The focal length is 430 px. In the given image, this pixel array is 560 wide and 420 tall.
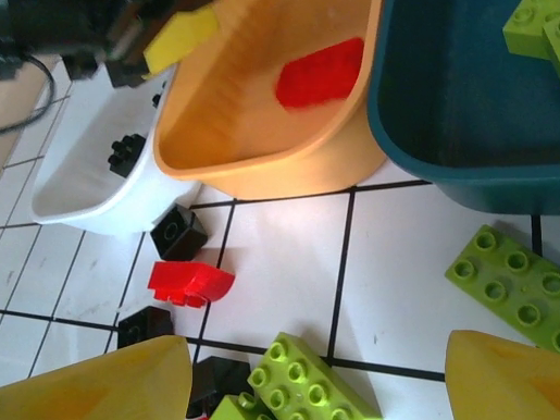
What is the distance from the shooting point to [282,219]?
0.286 metres

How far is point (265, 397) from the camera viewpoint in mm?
218

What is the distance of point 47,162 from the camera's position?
0.398 metres

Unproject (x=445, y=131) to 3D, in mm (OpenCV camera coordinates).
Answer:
(92, -44, 234)

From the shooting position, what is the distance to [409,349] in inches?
8.00

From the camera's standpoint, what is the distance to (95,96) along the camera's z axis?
1.445ft

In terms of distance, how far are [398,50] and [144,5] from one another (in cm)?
11.9

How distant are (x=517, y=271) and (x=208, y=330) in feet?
0.629

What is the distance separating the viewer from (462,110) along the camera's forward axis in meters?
0.233

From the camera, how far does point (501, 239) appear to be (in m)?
0.187

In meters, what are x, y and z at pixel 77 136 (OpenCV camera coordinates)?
(-0.194, -0.071, 0.422)

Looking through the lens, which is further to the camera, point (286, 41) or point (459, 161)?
point (286, 41)

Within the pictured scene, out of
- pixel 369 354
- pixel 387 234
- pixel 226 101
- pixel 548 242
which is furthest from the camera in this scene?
pixel 226 101

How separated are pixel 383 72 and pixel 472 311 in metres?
0.118

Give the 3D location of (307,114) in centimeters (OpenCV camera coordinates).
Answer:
(2.0, -6.8, 30.7)

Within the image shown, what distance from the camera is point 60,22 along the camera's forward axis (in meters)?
0.169

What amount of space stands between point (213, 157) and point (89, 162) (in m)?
0.172

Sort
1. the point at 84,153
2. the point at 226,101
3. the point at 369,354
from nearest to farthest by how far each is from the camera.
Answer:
the point at 369,354
the point at 226,101
the point at 84,153

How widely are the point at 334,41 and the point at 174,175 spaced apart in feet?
0.527

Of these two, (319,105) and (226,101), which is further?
(226,101)

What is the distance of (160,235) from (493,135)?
0.763ft

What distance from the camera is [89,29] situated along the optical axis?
177mm

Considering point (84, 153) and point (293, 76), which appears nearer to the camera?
point (293, 76)
